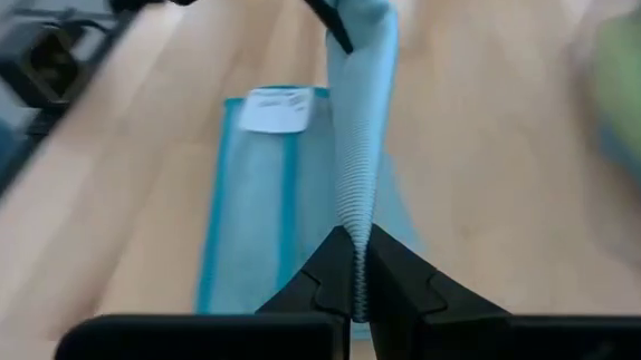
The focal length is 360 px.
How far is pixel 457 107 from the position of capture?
0.881ft

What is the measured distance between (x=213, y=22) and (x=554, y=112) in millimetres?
299

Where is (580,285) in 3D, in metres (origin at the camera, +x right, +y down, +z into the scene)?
(0.136, 0.056, 0.189)

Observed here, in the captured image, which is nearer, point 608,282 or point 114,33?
point 608,282

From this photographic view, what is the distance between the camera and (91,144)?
25.0cm

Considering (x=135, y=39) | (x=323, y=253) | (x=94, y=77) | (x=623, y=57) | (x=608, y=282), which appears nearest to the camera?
(x=323, y=253)

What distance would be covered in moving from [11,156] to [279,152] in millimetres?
184

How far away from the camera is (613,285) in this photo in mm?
188

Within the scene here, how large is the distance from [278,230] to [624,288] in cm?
18.6

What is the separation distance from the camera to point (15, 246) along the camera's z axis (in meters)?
0.204

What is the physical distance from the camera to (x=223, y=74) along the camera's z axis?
0.963ft

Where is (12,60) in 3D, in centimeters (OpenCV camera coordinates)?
(-19.6, -7.6, 22.7)

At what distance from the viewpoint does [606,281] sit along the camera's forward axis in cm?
19.0

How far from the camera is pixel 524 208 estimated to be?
0.710 feet

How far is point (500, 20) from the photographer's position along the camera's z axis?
13.29 inches

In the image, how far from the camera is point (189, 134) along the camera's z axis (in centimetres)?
25.6

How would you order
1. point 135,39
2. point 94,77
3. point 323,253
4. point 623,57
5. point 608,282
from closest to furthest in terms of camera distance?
point 323,253 → point 608,282 → point 623,57 → point 94,77 → point 135,39

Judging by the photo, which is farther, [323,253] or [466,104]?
[466,104]

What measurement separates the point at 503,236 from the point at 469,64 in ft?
0.528

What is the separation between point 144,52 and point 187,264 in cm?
20.9

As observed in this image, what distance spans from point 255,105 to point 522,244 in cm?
19.9

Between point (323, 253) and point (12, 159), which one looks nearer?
point (323, 253)

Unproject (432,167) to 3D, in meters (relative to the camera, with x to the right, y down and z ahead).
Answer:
(0.073, -0.008, 0.236)
